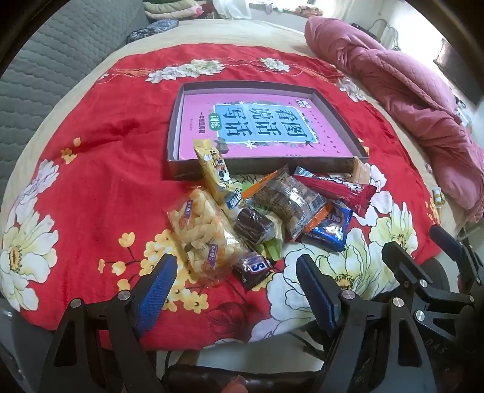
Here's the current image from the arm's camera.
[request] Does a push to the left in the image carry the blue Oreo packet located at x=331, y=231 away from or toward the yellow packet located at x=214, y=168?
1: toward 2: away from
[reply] 1
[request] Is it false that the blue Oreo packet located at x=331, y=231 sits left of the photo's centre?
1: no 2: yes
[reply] 2
